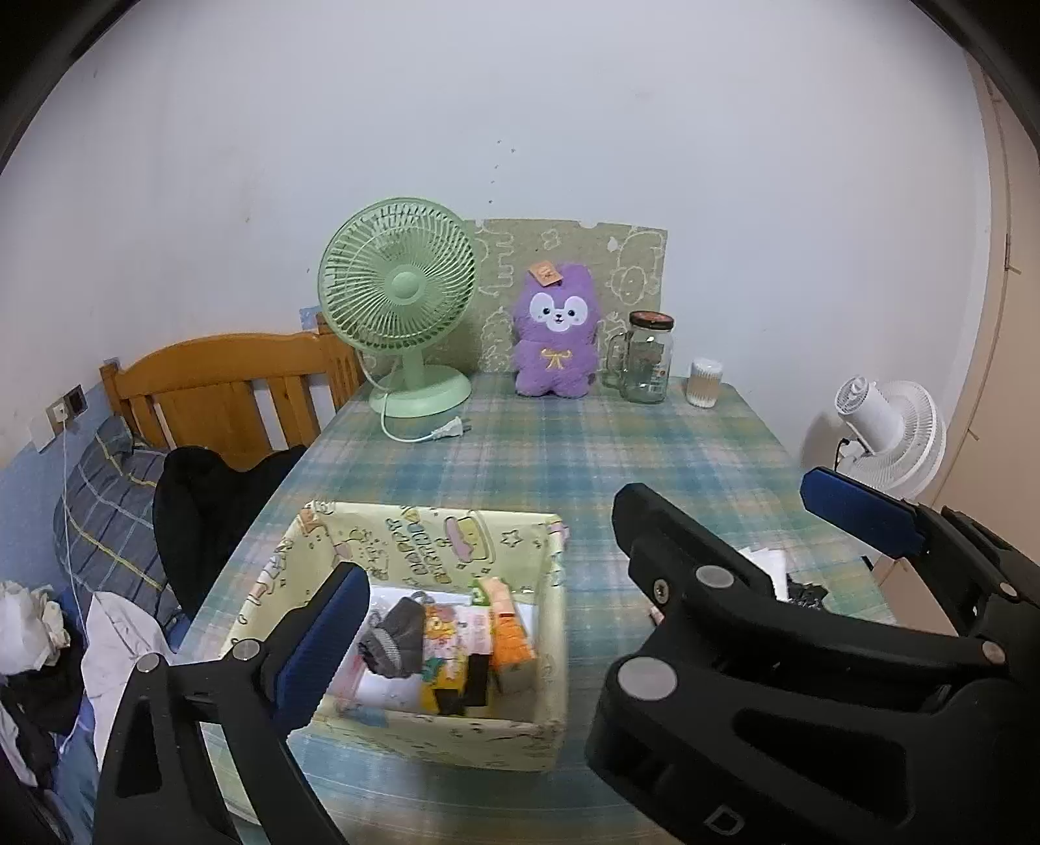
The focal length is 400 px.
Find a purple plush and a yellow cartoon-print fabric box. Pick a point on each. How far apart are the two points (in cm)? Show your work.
Purple plush: pixel (554, 356), depth ≈ 60.9 cm
Yellow cartoon-print fabric box: pixel (406, 546), depth ≈ 28.7 cm
Difference across the image ≈ 26.0 cm
Depth difference = 60.9 - 28.7 = 32.2 cm
Straight-line distance = √(difference across the image² + depth difference²) = √(26.0² + 32.2²) = 41.4 cm
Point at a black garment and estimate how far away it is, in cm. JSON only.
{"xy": [203, 509], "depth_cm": 62.8}
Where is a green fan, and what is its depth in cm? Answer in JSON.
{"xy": [398, 268], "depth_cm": 44.0}
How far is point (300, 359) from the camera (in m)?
0.695
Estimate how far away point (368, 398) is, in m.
0.657
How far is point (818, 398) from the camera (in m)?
0.734
